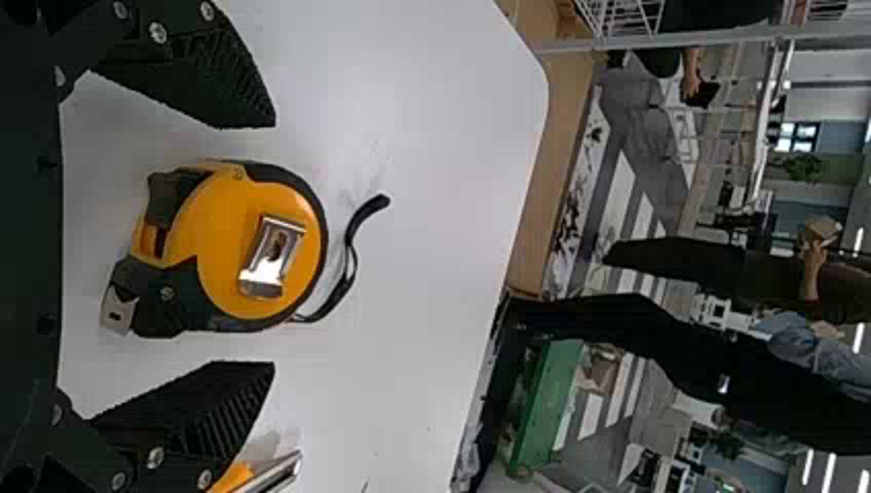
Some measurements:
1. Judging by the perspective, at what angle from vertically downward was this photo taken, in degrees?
54
